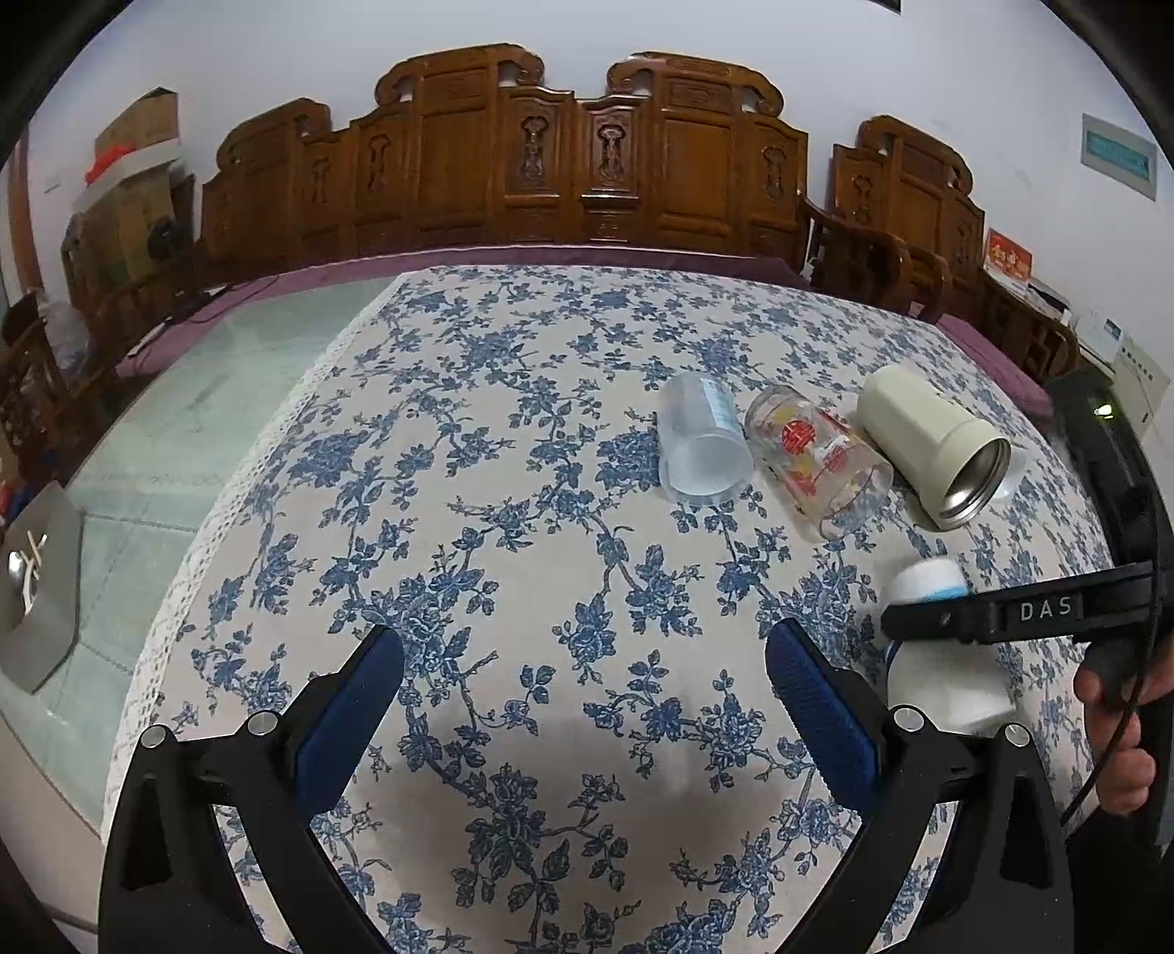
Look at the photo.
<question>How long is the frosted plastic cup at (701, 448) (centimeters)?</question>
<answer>I'd say 9.0cm.</answer>
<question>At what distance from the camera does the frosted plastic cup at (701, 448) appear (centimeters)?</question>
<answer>26.0cm.</answer>
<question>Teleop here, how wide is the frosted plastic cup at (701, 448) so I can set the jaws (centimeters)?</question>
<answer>Close to 5.3cm.</answer>
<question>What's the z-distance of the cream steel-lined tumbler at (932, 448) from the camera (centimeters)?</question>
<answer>I'd say 25.6cm.</answer>
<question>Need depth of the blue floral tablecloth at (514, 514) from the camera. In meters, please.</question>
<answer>That's 0.276m.</answer>
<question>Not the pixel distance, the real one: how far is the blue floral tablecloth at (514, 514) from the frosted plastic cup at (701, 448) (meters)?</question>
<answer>Somewhere around 0.120m.</answer>
